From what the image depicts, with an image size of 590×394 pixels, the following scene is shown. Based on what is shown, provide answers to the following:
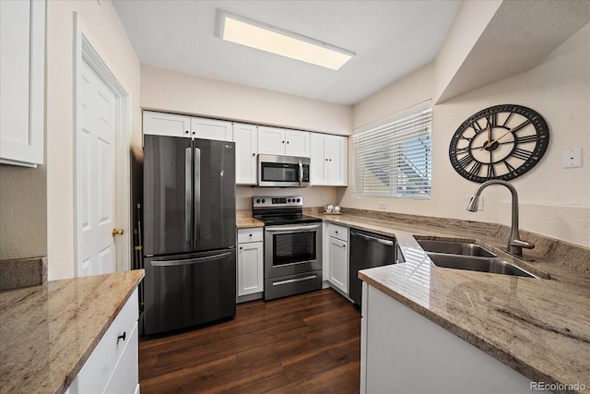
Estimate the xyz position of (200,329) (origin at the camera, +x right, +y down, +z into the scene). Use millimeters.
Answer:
(-858, 1205, 1991)

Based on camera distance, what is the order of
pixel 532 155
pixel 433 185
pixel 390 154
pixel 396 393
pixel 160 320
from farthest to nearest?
1. pixel 390 154
2. pixel 433 185
3. pixel 160 320
4. pixel 532 155
5. pixel 396 393

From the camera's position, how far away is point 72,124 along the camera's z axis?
1047mm

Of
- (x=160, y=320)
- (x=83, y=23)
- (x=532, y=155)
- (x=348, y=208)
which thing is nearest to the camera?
(x=83, y=23)

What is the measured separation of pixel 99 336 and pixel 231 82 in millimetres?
2689

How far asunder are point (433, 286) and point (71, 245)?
5.25 feet

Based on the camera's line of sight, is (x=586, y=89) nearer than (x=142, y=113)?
Yes

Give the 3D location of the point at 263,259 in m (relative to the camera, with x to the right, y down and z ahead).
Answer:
(-0.36, 0.71, 2.48)

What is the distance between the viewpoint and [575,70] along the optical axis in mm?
1288

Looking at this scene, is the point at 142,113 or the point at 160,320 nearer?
the point at 160,320

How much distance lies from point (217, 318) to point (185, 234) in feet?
2.77

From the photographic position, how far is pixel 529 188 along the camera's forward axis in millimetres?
1535

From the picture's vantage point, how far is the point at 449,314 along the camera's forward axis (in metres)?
0.63

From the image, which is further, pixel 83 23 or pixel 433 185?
pixel 433 185

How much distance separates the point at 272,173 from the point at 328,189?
1.16 metres

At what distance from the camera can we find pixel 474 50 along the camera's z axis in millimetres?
1369

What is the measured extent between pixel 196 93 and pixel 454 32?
2.44 meters

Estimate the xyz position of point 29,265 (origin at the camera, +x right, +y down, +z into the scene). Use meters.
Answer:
(-1.02, 0.26, 0.85)

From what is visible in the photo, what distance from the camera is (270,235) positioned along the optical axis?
2480mm

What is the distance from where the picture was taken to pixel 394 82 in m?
2.62

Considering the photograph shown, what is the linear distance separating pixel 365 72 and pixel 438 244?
74.8 inches

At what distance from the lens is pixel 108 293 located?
84 centimetres

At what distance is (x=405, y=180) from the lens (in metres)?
2.57
